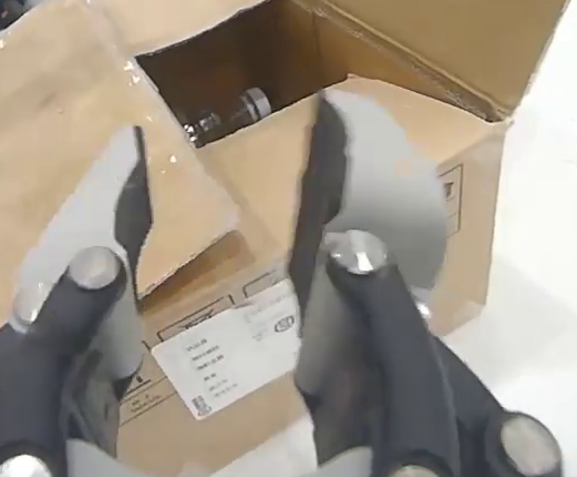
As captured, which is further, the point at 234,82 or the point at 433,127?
the point at 234,82

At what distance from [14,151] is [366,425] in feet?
0.87

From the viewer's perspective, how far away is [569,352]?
33.7cm

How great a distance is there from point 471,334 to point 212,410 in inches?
6.75

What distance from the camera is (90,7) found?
13.55 inches

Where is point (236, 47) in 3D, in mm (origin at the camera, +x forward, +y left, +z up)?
(446, 49, 164)

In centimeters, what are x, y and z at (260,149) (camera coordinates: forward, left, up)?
(27.8, 1.7, 4.5)

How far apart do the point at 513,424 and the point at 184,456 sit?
24.6 centimetres

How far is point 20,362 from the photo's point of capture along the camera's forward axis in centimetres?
7.3

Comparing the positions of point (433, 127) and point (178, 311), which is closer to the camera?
point (178, 311)

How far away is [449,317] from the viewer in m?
0.34

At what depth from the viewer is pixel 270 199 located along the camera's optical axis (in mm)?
245

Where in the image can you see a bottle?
[232,117]

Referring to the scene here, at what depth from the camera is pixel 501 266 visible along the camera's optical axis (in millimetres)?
375

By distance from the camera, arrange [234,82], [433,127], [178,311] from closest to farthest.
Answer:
[178,311], [433,127], [234,82]

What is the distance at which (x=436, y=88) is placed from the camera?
267mm

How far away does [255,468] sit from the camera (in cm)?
32.4
